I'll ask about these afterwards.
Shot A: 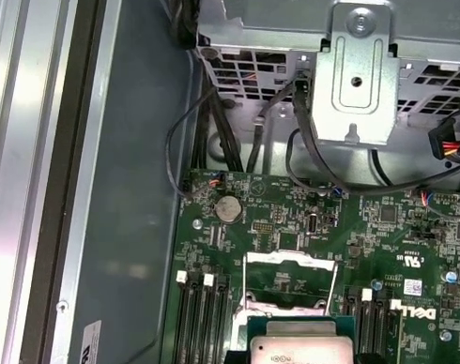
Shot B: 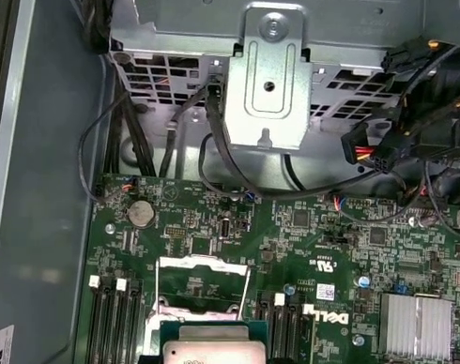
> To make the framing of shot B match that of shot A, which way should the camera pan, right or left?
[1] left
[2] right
1
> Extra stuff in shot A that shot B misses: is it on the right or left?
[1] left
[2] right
1
